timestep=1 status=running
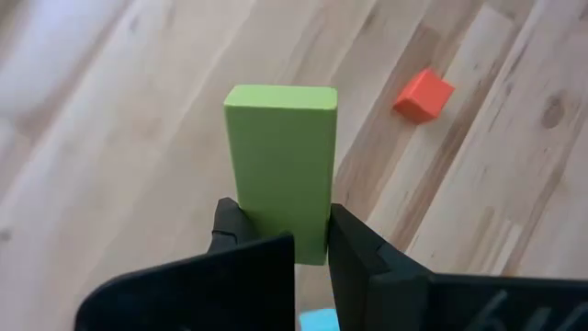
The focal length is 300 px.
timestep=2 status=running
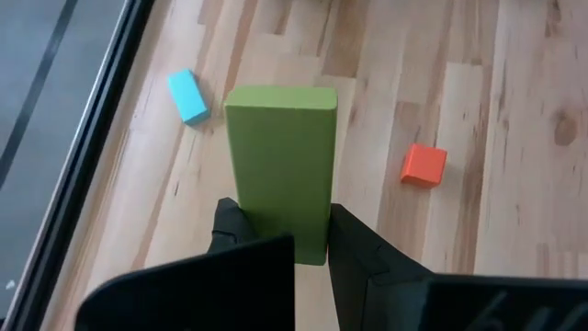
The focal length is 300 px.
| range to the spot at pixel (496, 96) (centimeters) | 28.2 |
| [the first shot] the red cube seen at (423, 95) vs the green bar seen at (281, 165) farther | red cube |
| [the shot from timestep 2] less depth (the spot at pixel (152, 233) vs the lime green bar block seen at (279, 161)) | lime green bar block seen at (279, 161) |
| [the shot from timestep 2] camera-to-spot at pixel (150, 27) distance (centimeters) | 37.2 |
